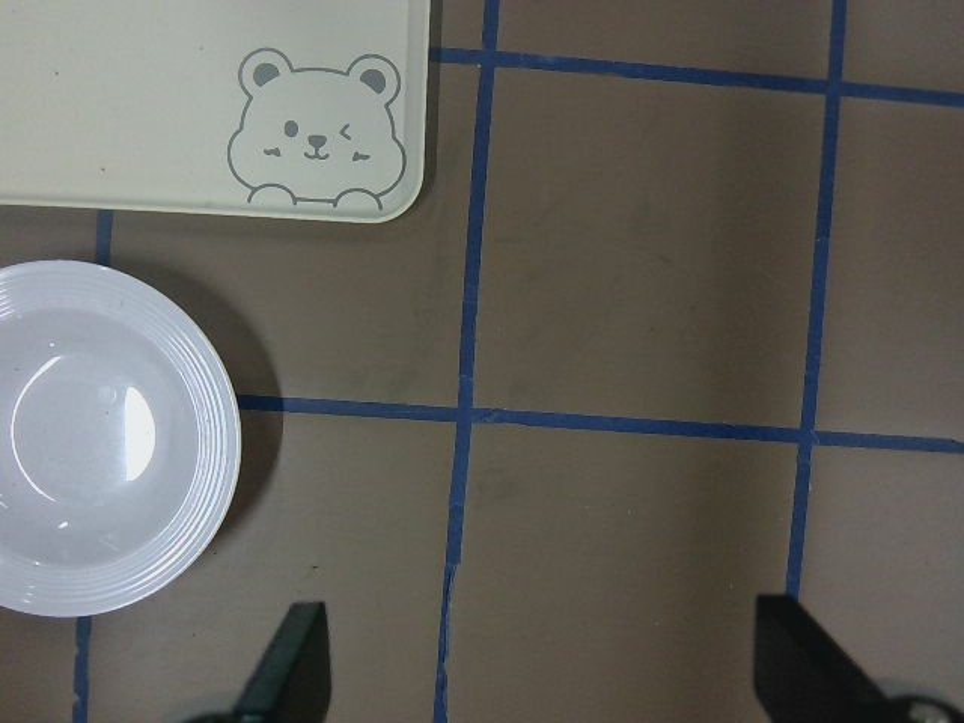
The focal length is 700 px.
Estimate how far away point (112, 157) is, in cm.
45.8
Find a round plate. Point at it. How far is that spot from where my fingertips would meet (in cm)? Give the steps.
Where the fingertips would meet: at (538, 618), depth ≈ 16.0 cm
Round plate: at (122, 428), depth ≈ 46.1 cm
Forward = object depth - fingertip depth = 46.1 - 16.0 = 30.1 cm
Right of the fingertips ≈ -25.5 cm
Down from the fingertips ≈ -1.2 cm
Distance = √(forward² + right² + down²) = √(30.1² + (-25.5)² + (-1.2)²) = 39.5 cm
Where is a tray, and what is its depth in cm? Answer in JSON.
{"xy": [213, 106], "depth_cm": 46.0}
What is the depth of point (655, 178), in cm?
47.7
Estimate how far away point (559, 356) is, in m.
0.479
